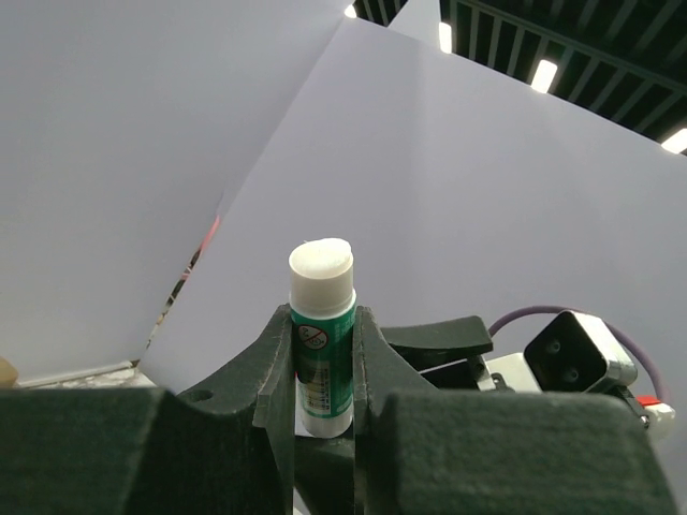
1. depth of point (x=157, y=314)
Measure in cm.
Point (x=157, y=314) sits about 98.8 cm away.
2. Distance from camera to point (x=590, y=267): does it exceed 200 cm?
no
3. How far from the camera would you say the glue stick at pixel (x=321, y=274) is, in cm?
It's 11.3 cm away.
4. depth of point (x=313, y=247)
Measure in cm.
Estimated at 12.2 cm.
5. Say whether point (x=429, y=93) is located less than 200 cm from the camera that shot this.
yes
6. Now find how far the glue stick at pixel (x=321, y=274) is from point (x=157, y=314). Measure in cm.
They're about 98.7 cm apart.
